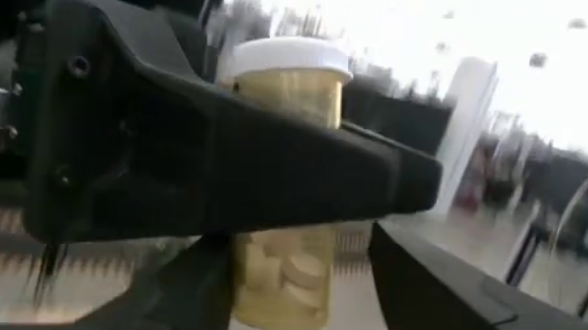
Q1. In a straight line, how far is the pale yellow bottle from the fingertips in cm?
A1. 4.3

